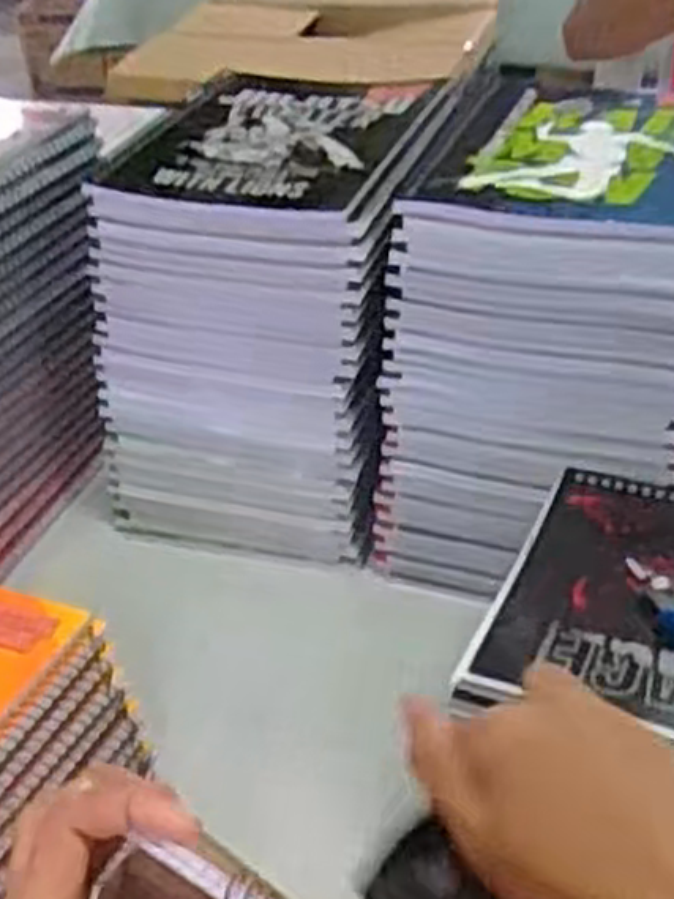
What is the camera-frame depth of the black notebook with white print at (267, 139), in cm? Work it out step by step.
Opposite edges: (90, 181), (442, 84)
True size across the line of sight ≈ 20.9 cm
Size in the image = √((442 - 90)² + (181 - 84)²) = 365 px
Focal length ≈ 1200 px
Depth = focal length · true size / size in the image = 1200 · 20.9 / 365 = 68.7 cm
